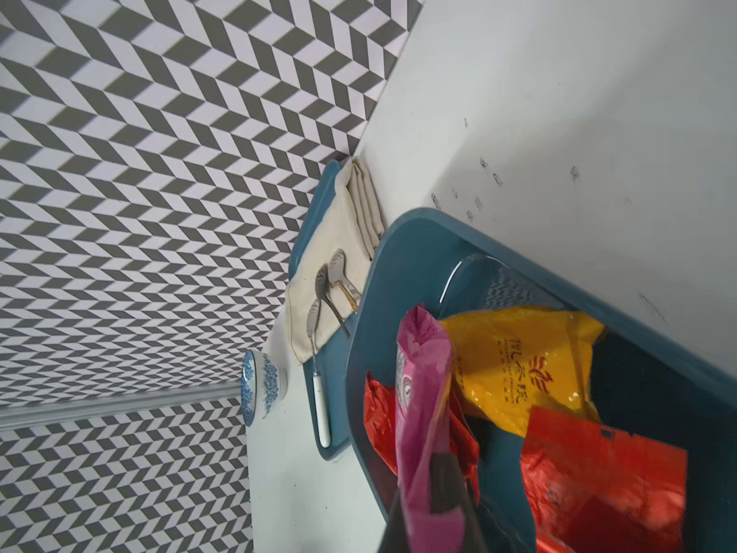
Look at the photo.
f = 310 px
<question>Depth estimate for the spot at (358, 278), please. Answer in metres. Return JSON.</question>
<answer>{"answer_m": 0.316}</answer>
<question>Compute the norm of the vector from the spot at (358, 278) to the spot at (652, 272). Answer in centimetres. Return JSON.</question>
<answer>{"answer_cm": 23.4}</answer>
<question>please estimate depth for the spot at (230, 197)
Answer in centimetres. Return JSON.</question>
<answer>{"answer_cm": 43.9}</answer>
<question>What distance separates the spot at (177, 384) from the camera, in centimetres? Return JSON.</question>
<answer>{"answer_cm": 79.4}</answer>
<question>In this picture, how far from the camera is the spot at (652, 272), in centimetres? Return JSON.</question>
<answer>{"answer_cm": 12.8}</answer>
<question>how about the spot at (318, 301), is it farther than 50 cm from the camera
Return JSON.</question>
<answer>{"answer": false}</answer>
